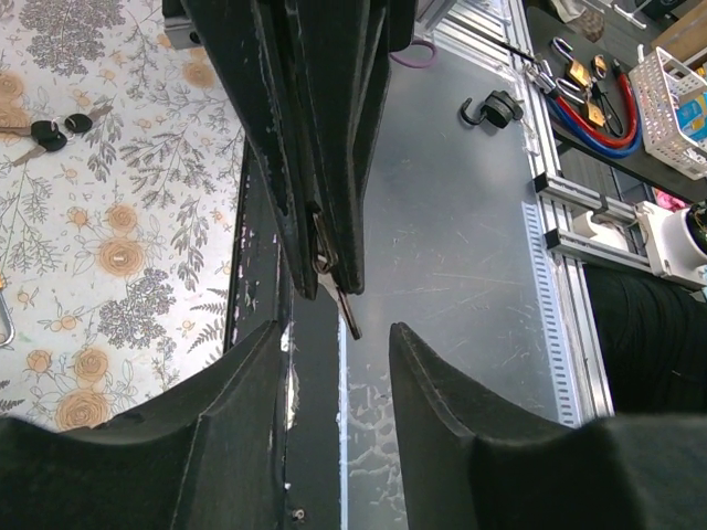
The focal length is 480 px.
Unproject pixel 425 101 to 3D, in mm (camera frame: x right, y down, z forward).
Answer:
(117, -267, 776)

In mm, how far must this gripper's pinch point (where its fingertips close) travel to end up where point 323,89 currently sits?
73

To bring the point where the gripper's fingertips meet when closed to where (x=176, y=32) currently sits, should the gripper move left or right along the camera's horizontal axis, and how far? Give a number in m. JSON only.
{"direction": "left", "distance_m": 0.051}

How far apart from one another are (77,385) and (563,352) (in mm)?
640

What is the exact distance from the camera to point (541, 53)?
1.058 metres

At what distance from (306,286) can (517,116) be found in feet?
2.817

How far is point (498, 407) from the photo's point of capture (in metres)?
0.083

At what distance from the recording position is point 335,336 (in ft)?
1.755

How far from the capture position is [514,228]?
0.769m

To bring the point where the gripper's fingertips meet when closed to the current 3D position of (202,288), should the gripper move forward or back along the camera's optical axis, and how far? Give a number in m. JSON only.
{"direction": "forward", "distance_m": 0.334}

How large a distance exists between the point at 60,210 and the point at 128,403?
19.4cm

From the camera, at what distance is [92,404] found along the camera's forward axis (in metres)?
0.397

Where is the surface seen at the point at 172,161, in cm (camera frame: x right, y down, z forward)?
(-19.9, -11.4, 51.8)

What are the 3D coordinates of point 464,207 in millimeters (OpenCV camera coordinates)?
(168, -88, 728)

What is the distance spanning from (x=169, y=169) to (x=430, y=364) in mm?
479

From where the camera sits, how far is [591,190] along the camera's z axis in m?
0.965

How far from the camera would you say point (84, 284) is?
42.9 cm

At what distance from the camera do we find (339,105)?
0.353 ft

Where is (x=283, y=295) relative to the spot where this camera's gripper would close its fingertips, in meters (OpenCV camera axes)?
(-0.072, 0.013, 0.374)

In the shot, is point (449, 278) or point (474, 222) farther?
point (474, 222)

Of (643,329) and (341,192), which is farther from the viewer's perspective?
(643,329)

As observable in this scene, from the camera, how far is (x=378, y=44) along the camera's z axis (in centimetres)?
14.5

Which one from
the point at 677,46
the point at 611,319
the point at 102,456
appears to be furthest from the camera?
the point at 677,46

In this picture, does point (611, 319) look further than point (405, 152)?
Yes

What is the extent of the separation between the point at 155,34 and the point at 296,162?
56.8 cm

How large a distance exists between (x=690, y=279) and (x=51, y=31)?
1.088 meters

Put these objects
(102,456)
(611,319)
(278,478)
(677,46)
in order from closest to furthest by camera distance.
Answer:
1. (102,456)
2. (278,478)
3. (611,319)
4. (677,46)
